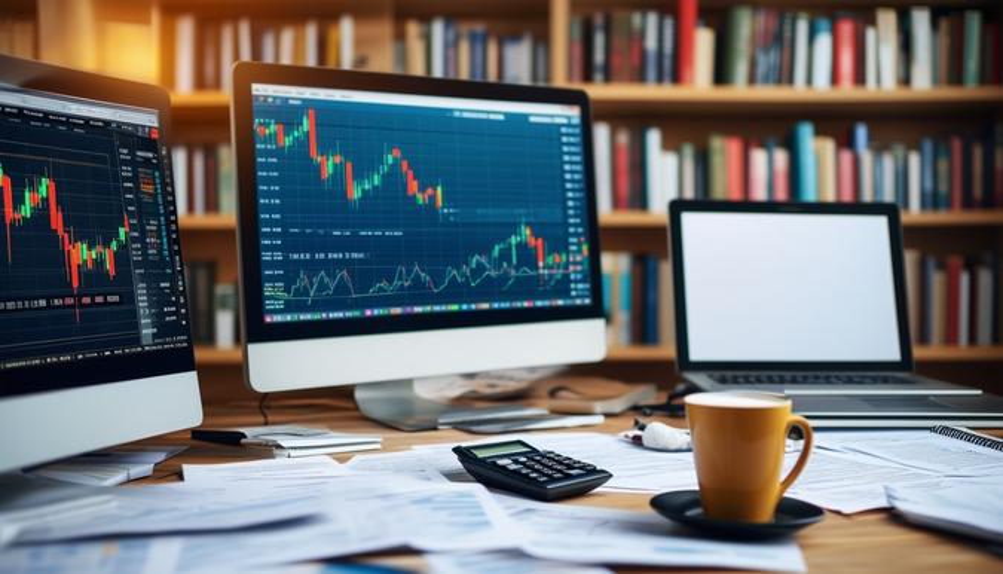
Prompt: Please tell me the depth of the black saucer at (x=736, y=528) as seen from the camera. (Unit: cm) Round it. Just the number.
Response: 115

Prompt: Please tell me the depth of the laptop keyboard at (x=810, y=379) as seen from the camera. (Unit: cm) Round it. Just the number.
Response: 177

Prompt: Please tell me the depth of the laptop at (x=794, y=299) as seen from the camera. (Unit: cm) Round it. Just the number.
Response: 184

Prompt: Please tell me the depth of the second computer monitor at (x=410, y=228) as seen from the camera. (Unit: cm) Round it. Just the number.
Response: 161

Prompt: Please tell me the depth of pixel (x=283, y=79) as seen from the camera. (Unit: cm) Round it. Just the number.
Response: 154

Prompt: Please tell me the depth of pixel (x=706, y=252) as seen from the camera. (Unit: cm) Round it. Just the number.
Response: 184

